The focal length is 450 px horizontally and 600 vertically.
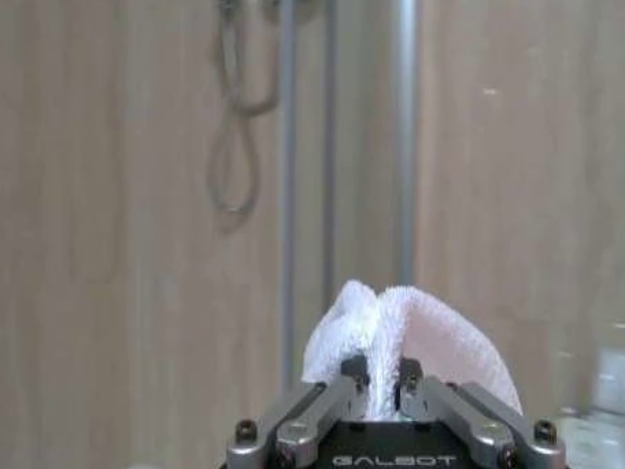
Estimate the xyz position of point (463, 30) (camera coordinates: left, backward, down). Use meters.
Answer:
(-0.321, -0.902, -0.322)

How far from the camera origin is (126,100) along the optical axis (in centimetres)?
131.0

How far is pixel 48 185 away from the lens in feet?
3.712

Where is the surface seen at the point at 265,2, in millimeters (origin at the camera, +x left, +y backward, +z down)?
(113, -1117, -435)

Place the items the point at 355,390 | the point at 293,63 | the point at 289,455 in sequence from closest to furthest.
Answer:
1. the point at 289,455
2. the point at 355,390
3. the point at 293,63

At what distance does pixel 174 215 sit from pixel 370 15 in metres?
0.664

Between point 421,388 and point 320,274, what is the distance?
1.581 feet

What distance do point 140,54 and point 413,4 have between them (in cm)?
78.7

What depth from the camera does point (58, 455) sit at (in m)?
1.184

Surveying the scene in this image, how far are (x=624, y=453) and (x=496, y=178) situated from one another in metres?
0.440

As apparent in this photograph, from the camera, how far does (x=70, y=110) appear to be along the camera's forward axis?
1170 mm

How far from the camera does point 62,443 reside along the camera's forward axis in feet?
3.913

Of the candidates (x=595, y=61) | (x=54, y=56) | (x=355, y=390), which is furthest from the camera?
(x=54, y=56)

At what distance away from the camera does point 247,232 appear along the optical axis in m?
1.165

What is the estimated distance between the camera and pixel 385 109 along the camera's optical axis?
0.987 metres

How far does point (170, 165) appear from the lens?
1264 mm

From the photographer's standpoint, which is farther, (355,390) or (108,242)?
(108,242)

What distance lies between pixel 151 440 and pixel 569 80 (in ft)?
4.231

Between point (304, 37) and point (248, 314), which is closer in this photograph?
point (304, 37)

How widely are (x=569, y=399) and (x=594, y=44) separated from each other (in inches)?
20.70

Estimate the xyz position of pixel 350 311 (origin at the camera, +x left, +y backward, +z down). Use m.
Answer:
(-0.018, -0.207, 0.027)

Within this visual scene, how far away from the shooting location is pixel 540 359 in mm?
869

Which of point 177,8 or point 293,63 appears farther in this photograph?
point 177,8
